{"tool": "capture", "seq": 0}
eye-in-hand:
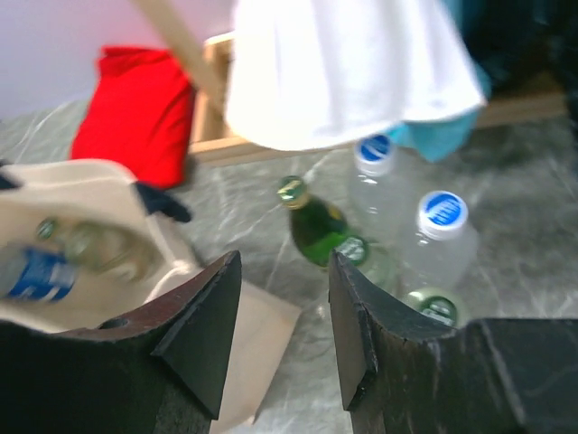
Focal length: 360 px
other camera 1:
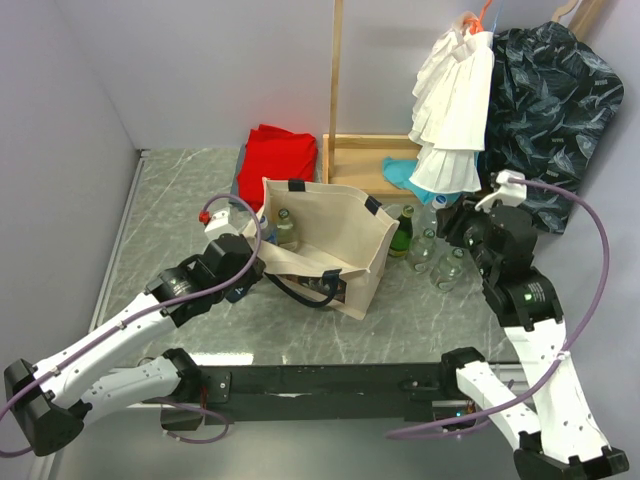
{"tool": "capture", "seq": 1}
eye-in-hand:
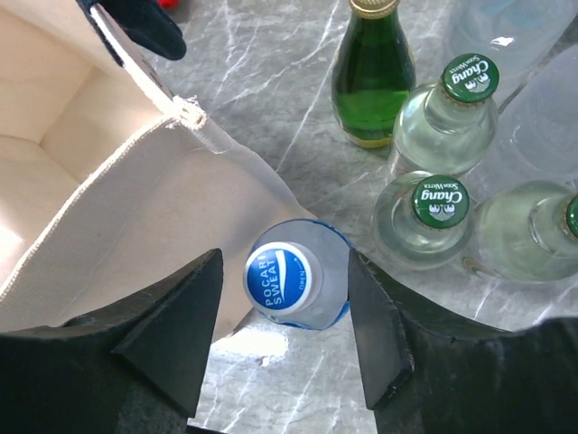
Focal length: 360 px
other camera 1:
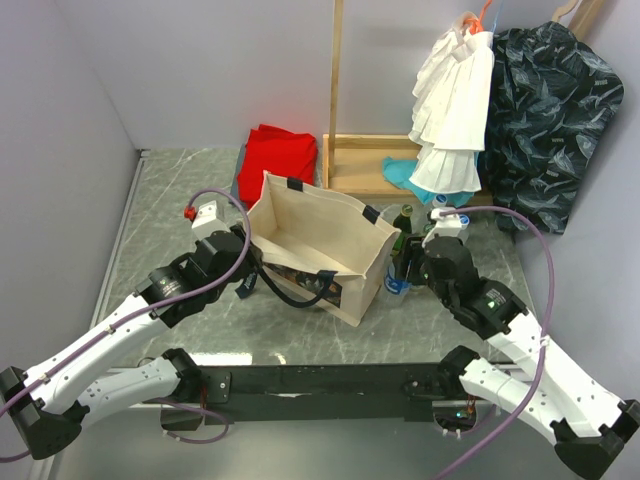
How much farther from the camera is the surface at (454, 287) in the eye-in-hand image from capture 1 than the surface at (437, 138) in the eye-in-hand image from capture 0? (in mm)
68
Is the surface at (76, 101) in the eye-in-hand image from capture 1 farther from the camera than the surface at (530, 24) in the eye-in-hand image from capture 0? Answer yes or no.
yes
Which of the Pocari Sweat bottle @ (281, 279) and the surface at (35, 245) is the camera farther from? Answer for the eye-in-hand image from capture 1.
Pocari Sweat bottle @ (281, 279)
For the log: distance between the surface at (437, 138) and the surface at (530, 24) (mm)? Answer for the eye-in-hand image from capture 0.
212
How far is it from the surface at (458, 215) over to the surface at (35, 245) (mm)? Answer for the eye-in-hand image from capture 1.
168
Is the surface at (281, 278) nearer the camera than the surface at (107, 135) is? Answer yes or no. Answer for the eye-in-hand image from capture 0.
yes
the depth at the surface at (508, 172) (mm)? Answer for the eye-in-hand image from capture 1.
236
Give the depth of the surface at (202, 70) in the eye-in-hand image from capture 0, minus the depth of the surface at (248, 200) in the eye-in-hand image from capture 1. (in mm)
339
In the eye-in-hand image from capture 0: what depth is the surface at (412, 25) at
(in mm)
148
